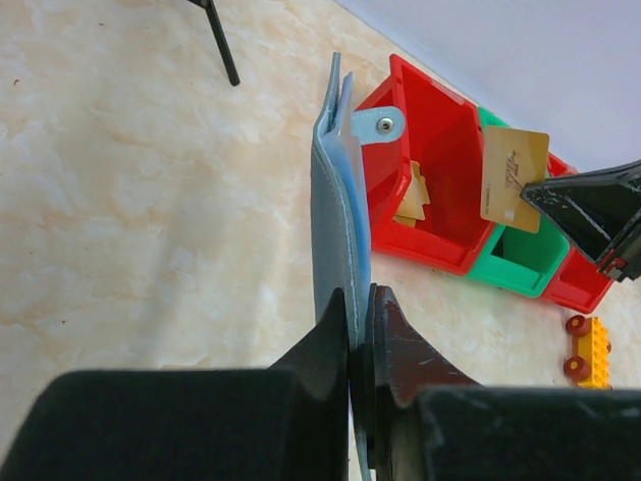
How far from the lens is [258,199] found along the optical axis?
0.35 metres

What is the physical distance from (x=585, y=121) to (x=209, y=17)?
0.62 m

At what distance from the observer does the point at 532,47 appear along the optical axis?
57.5cm

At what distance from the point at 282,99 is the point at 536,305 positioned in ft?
1.25

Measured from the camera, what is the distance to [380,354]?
9.0 cm

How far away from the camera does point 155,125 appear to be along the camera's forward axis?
0.33 m

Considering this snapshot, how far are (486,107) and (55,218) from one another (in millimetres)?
619

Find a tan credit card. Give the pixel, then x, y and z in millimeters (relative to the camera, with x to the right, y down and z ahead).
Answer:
(512, 178), at (158, -51, 348)

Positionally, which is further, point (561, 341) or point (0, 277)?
point (561, 341)

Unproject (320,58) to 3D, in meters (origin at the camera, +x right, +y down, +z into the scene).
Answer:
(0.001, -0.194, 0.471)

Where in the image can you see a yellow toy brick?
[592, 350]

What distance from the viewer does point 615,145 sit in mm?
726

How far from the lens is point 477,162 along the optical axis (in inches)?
16.70

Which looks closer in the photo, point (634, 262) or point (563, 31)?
point (634, 262)

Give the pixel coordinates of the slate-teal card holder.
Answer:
(337, 213)

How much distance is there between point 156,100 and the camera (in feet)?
1.11

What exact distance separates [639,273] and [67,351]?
1.131ft

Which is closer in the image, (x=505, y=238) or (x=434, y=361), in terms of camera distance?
(x=434, y=361)

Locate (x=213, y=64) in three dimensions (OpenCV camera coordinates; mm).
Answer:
(-90, -149, 383)

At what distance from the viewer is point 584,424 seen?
0.03m
